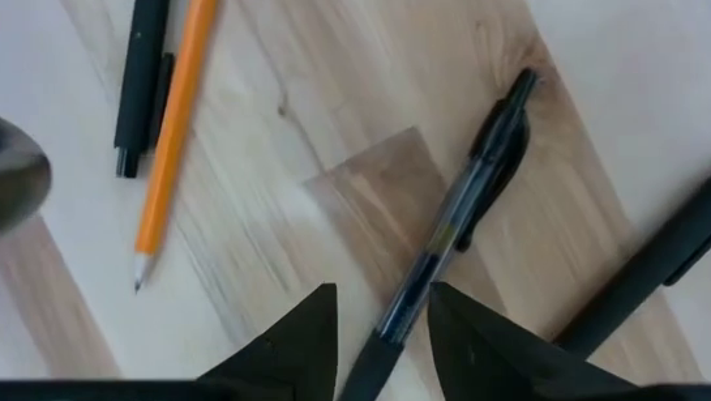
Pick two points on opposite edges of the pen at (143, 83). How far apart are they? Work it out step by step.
True size ~ 1.1 cm
Opposite edges: (122, 80), (157, 85)
Size in the image = sqrt((157 - 122)**2 + (85 - 80)**2) = 35 px
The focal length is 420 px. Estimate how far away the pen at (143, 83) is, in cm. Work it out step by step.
Depth = focal length * true size / size in the image = 420 * 1.1 / 35 = 13.2 cm
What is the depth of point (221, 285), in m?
0.143
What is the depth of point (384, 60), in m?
0.129
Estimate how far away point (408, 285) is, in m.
0.129
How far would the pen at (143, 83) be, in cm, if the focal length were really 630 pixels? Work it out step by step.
Depth = focal length * true size / size in the image = 630 * 1.1 / 35 = 19.8 cm
